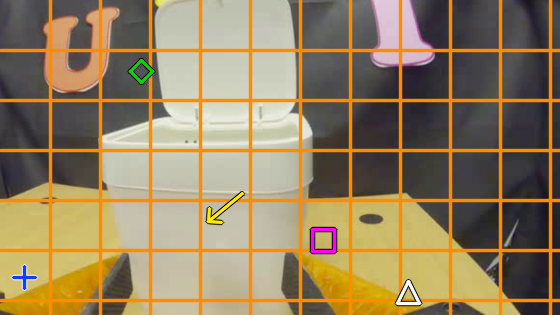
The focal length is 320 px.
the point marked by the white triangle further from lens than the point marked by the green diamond no
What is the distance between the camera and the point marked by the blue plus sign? 35.9 cm
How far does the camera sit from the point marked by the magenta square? 59.2 cm
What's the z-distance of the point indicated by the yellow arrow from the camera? 25.6 cm
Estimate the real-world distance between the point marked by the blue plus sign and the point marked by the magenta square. 55.9 cm
